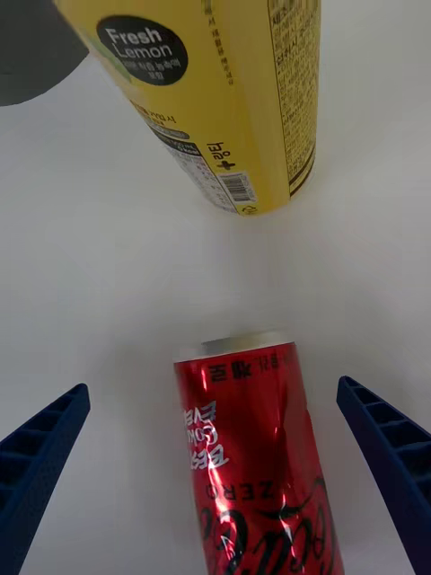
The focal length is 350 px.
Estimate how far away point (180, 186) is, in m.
0.20
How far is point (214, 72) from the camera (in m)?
0.08
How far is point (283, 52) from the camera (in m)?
0.08
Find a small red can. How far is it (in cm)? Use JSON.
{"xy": [251, 449], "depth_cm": 12.2}
